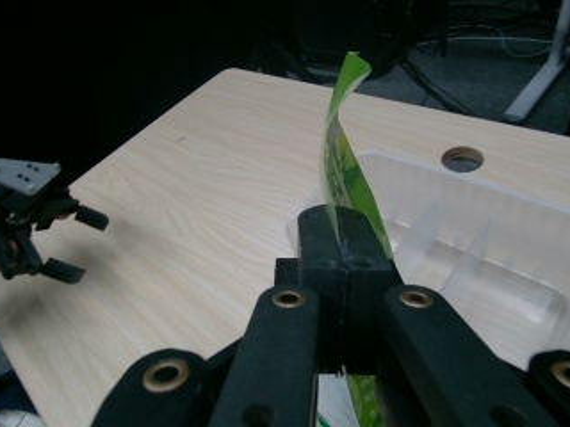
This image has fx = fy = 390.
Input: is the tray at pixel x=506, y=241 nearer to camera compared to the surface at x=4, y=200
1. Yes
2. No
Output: 1.
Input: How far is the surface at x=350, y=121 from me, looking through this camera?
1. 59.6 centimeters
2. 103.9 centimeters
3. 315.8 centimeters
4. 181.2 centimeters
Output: 1.
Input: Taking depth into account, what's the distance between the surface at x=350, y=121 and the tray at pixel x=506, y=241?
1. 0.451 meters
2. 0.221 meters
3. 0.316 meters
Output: 3.
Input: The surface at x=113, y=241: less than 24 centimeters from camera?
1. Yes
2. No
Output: 2.
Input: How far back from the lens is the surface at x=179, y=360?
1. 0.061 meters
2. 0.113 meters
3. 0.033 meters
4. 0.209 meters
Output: 1.
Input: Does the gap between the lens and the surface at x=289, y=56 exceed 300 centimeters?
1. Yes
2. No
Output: 2.
